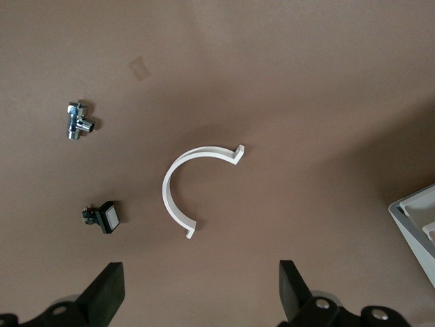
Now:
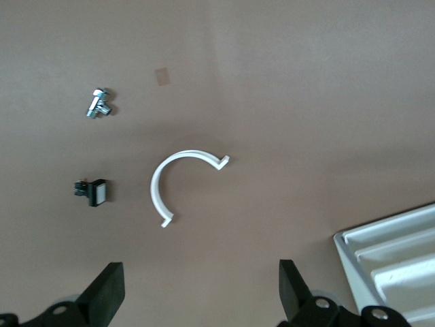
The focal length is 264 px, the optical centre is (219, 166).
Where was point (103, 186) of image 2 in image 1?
[112, 209]
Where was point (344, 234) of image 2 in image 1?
[401, 205]
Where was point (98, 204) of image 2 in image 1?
[112, 229]
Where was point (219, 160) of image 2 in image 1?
[234, 152]
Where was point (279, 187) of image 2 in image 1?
[312, 166]
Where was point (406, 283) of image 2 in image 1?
out of view
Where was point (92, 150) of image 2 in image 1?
[88, 173]
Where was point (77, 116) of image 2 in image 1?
[59, 140]
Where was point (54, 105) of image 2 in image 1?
[31, 135]
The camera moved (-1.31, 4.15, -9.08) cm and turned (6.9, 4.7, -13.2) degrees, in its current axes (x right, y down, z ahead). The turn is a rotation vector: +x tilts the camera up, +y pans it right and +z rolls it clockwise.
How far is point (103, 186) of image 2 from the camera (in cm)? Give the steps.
Match in image 1: (112, 209)
Lens distortion: small
With the camera's turn undone = (112, 209) rotated by (-6.9, -4.7, 13.2) degrees = (72, 214)
Shift in x = 72 - 103 = -31 px
Pixels from centre = 72 - 219 = -147 px
Depth = (focal length · move right - pixels from centre · move ahead) / shift = (264 · (-1.31) - (-147) · (-9.08)) / (-31) = (-345.84 - 1334.76) / (-31) = -1680.6 / (-31) = 54.2 cm
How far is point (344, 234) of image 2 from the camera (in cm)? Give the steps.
Match in image 1: (401, 205)
Lens distortion: small
With the camera's turn undone = (401, 205) rotated by (-6.9, -4.7, 13.2) degrees = (360, 273)
Shift in y = 273 - 234 = 39 px
Pixels from centre = 273 - 166 = 107 px
Depth = (focal length · move down - pixels from centre · move ahead) / shift = (264 · 4.15 - 107 · (-9.08)) / 39 = (1095.6 - (-971.56)) / 39 = 2067.16 / 39 = 53.0 cm
